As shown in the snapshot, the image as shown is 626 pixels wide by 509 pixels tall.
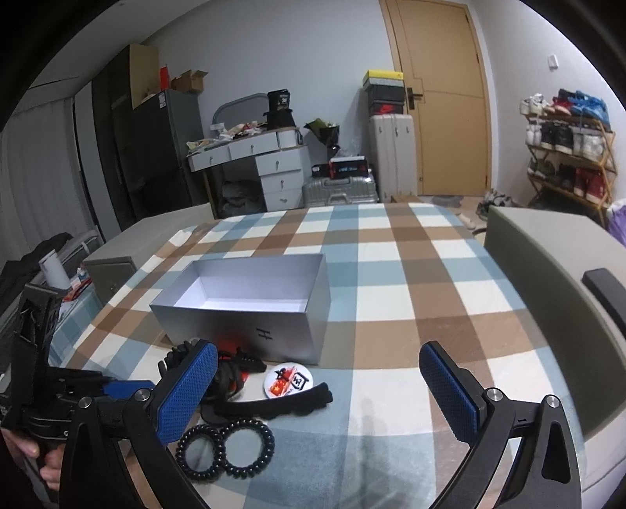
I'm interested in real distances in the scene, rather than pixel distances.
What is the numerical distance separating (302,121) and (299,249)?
190.5 centimetres

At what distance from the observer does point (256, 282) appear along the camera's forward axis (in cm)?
29.1

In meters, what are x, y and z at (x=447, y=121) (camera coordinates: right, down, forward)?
(1.141, -1.344, 1.633)

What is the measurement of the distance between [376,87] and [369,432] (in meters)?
1.841

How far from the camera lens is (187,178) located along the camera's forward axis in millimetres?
1744

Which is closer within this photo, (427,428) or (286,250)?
(427,428)

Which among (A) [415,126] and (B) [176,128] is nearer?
(B) [176,128]

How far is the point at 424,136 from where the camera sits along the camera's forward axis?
69.17 inches

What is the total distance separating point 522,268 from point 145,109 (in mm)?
2586

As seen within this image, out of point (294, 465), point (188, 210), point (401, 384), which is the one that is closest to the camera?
point (294, 465)

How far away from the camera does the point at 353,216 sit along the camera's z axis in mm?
526

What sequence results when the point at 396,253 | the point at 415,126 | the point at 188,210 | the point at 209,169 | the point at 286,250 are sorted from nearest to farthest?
the point at 396,253 → the point at 286,250 → the point at 188,210 → the point at 415,126 → the point at 209,169

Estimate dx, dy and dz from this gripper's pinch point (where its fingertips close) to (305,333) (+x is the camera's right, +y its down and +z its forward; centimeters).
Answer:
(-1.2, 1.2, 5.8)

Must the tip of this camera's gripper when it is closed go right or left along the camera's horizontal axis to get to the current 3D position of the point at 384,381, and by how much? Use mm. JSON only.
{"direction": "right", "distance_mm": 53}

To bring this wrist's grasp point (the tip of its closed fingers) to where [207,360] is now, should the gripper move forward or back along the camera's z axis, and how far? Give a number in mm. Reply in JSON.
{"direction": "back", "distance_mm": 32}

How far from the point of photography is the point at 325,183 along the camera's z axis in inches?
56.59

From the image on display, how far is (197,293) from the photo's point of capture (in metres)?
0.298

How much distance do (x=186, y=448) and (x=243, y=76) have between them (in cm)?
250.9

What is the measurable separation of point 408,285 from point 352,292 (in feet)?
0.236

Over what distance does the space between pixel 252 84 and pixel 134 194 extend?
160.6 cm

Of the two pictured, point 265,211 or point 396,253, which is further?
point 265,211

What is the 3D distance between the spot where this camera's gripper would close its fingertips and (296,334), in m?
0.065

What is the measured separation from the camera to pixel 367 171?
1.385 metres

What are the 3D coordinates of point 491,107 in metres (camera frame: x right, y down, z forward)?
(1.600, -1.533, 1.415)

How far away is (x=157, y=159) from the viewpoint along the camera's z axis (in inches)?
64.01

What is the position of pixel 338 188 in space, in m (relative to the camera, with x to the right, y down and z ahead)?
(0.116, -0.520, 1.442)

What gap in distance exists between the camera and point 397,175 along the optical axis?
152.6cm
